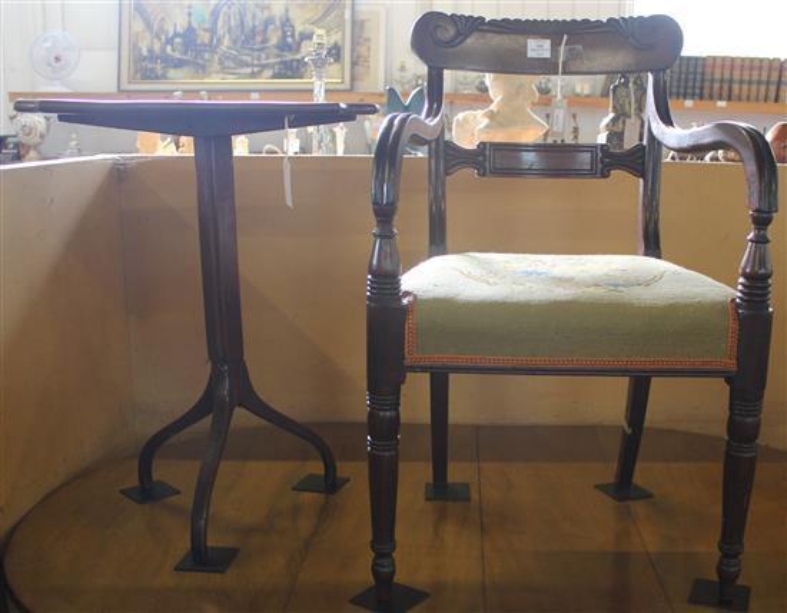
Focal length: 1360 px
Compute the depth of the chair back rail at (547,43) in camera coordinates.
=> 2285 mm
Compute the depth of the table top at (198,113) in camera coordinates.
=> 2017 mm
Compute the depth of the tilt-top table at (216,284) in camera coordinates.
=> 2217 mm
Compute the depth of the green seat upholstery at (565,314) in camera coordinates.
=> 1858 mm
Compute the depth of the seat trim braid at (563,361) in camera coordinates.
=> 1863 mm
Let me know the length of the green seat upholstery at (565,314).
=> 447 mm
